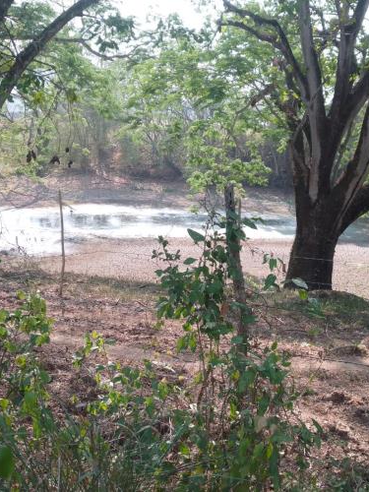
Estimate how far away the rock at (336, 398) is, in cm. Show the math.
Opposite edges: (323, 396), (349, 400)
Physical size ≈ 24.2 cm
Size in the image = √((349 - 323)² + (400 - 396)²) = 26 px
Focal length ≈ 600 px
Depth = focal length × physical size / size in the image = 600 × 24.2 / 26 = 558.5 cm
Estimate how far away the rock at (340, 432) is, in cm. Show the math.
Opposite edges: (327, 427), (351, 438)
Physical size ≈ 21.1 cm
Size in the image = √((351 - 327)² + (438 - 427)²) = 26 px
Depth = focal length × physical size / size in the image = 600 × 21.1 / 26 = 486.9 cm
